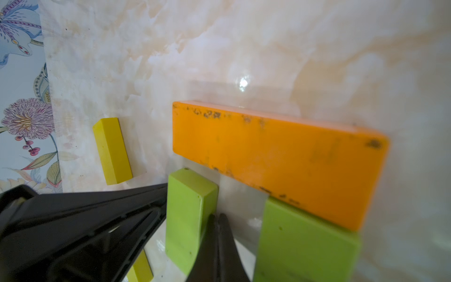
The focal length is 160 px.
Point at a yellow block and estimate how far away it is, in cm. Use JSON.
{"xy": [107, 128], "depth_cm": 15.1}
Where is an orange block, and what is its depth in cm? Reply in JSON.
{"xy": [315, 163], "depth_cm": 5.2}
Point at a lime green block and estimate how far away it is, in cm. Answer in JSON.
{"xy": [307, 250], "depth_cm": 5.6}
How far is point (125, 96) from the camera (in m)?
0.147
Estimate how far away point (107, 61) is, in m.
0.158
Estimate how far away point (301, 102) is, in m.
0.064
